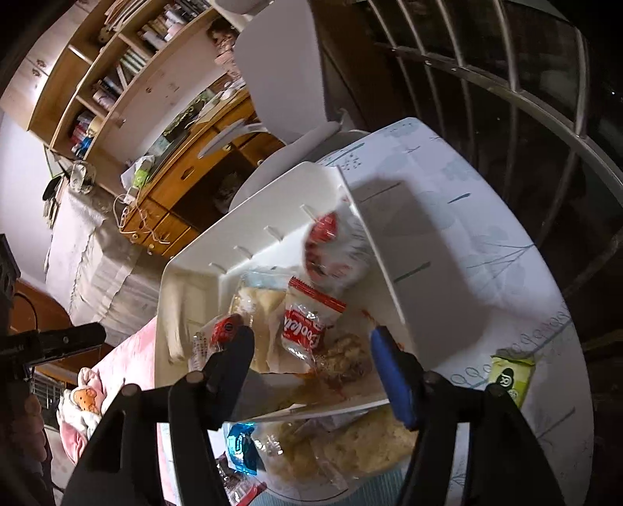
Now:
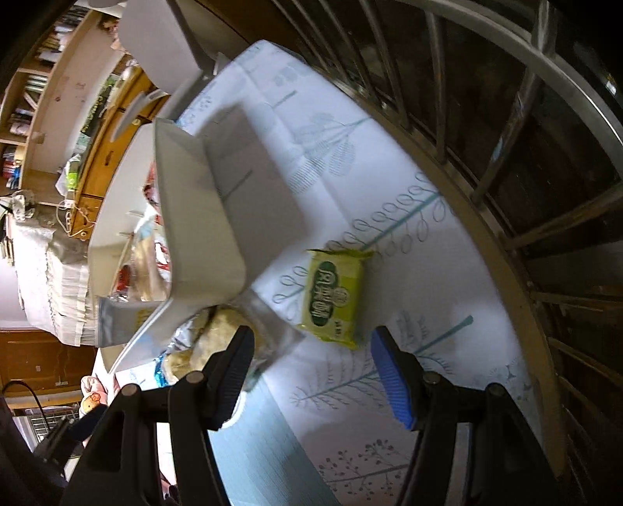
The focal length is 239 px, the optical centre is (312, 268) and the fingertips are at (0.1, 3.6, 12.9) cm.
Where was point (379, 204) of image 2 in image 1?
[538, 324]
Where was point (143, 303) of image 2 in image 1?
[276, 378]
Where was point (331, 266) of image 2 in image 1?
[511, 372]
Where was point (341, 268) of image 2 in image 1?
[517, 374]
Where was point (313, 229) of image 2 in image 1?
[489, 336]
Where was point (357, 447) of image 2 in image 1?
out of view
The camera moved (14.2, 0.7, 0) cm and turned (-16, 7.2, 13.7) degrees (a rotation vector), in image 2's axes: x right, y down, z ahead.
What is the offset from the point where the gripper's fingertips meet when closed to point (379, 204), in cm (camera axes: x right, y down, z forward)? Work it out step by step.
Match in image 1: (538, 324)
Lens distortion: too large to triangulate
Depth ~ 16.8 cm
Right of the camera ~ 4.9 cm
Down from the camera ~ -4.7 cm
From the fingertips = (right, down, depth) - fingertips = (4.9, -4.7, 16.8) - (0.1, 3.6, 12.9) = (4.8, -8.3, 3.9) cm
Would the fingertips close on that exact spot? no
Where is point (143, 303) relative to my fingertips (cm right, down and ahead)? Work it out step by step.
Match in image 1: (276, 378)
Lens distortion: too large to triangulate
Depth ~ 19.5 cm
Right of the camera ~ -17.0 cm
Down from the camera ~ 3.6 cm
From the fingertips = (right, down, depth) - fingertips = (-17.0, 3.6, 19.5) - (0.1, 3.6, 12.9) = (-17.1, 0.0, 6.6) cm
Would the fingertips close on that exact spot? no
